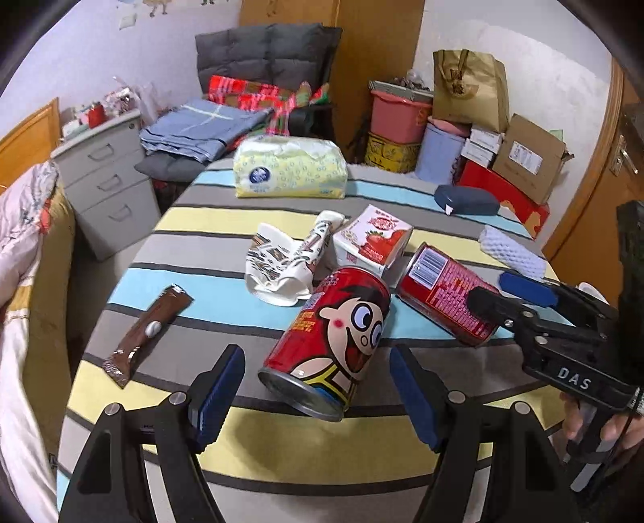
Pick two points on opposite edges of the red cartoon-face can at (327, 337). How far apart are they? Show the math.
Actual size ≈ 4.4 cm
Opposite edges: (294, 320), (369, 360)
Size in the image = √((369 - 294)² + (360 - 320)²) = 85 px
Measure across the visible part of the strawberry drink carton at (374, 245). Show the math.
Actual size ≈ 5.0 cm
Opposite edges: (342, 229), (397, 257)
Size in the image = √((397 - 342)² + (257 - 229)²) = 62 px
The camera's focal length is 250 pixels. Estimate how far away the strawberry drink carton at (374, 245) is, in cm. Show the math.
Depth = focal length × actual size / size in the image = 250 × 5.0 / 62 = 20.2 cm
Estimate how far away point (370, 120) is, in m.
0.89
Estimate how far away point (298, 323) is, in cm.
12.7
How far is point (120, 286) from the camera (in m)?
0.17
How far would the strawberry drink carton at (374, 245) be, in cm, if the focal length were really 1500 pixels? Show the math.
Depth = focal length × actual size / size in the image = 1500 × 5.0 / 62 = 121.0 cm
